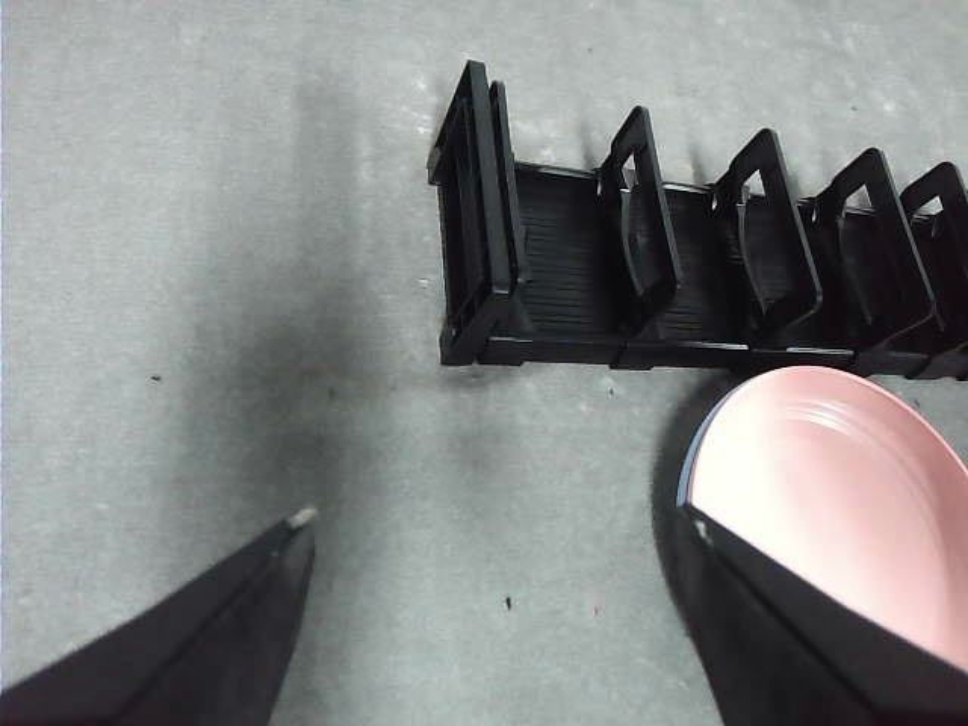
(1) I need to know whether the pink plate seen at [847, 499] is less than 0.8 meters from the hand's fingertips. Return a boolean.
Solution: true
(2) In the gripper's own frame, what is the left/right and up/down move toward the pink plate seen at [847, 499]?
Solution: right by 0.189 meters / down by 0.128 meters
